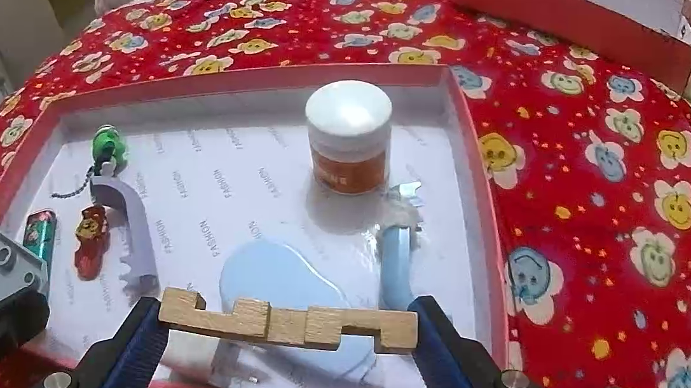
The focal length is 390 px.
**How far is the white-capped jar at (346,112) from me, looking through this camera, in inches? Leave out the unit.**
6.8

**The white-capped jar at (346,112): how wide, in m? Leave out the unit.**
0.037

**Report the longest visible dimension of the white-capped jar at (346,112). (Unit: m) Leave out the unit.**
0.056

